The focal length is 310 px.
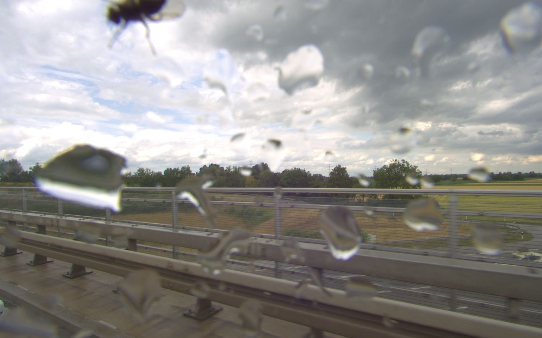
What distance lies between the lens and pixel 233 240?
45.3 m

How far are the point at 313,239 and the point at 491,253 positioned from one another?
20.7 m

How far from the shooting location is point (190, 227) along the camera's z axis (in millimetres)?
4870

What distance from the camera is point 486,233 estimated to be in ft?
8.84

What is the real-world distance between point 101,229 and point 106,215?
2046mm

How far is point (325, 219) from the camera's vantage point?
69727 millimetres

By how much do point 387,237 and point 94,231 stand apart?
50.8m

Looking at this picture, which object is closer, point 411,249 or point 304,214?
point 411,249

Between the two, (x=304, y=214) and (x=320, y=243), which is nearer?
(x=320, y=243)

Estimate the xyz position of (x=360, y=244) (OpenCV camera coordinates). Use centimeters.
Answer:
(1163, 948, 3963)

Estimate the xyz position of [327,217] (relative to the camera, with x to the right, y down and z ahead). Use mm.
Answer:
(13171, 10880, 71498)

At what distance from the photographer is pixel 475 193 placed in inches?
110

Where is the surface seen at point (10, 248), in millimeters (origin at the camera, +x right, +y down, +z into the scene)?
(-5129, 1521, 6161)

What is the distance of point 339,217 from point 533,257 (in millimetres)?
43066

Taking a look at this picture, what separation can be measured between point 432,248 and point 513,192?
1603 inches

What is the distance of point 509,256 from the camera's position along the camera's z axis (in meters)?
29.3

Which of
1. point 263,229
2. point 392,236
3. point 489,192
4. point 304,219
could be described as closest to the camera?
point 489,192

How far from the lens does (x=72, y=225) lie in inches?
183

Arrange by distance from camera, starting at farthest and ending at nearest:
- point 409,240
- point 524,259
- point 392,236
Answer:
1. point 392,236
2. point 409,240
3. point 524,259

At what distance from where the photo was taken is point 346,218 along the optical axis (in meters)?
67.2

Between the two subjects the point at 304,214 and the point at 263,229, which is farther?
the point at 304,214

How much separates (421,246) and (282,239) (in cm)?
1839

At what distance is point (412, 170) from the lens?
77172mm
